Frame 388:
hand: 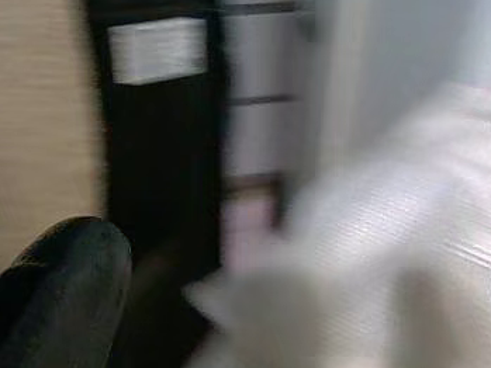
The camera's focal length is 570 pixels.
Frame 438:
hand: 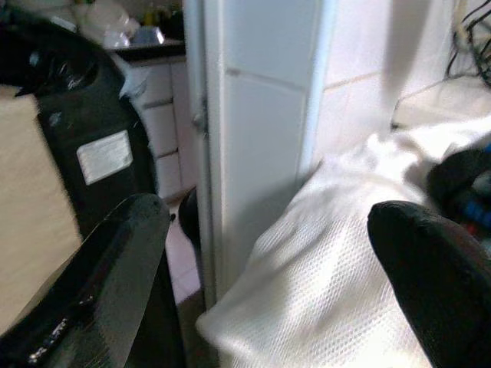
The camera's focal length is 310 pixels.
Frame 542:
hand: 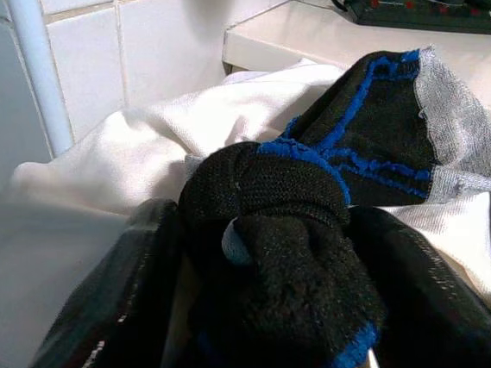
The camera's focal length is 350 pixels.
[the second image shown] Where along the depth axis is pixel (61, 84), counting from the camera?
Close to 307 mm.

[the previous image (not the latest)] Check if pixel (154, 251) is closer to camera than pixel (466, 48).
Yes.

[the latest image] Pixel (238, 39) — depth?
357 mm or so.

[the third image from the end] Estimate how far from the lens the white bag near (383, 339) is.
Approximately 163 mm.

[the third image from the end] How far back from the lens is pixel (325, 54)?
Pixel (325, 54) sits about 429 mm away.

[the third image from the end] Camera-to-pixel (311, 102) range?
Maybe 460 mm.

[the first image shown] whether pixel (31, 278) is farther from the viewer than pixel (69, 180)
No.

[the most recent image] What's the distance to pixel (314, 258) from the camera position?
About 62 mm from the camera.

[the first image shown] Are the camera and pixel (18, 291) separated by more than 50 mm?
Yes.

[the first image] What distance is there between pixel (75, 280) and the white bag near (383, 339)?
My estimate is 110 mm.

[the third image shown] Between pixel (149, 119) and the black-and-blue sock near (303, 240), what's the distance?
88 mm or so.

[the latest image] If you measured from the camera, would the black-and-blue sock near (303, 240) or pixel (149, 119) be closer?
Should be the black-and-blue sock near (303, 240).

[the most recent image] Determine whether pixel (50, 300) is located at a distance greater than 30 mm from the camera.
Yes.

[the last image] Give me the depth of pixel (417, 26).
Maybe 468 mm.

